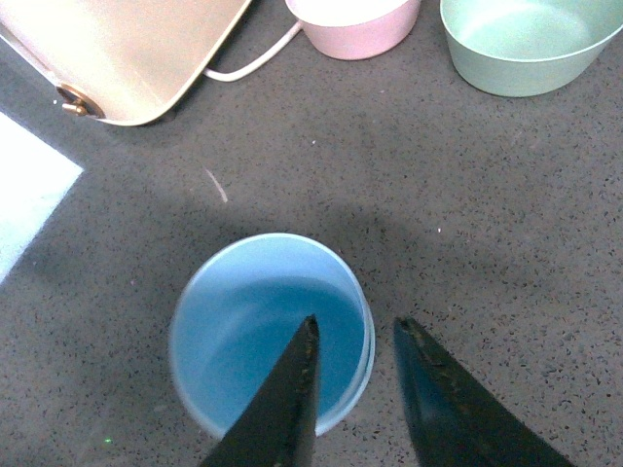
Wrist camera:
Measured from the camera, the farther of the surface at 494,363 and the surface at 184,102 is the surface at 184,102.
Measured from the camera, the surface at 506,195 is 9.9in away.
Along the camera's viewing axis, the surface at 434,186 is 10.5in out.
